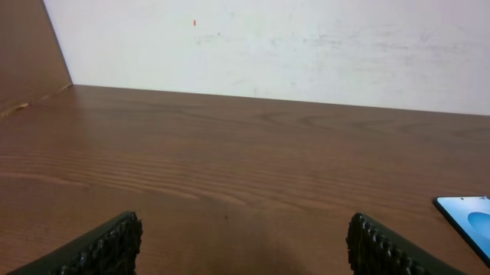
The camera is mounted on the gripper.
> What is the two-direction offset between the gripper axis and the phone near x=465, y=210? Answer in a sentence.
The alignment correction needed for the phone near x=465, y=210 in the gripper's frame is 27.5 cm right and 14.6 cm down.
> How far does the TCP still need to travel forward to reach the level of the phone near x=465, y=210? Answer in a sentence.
For the fingertips to be even with the phone near x=465, y=210, the arm must advance 16.8 cm.
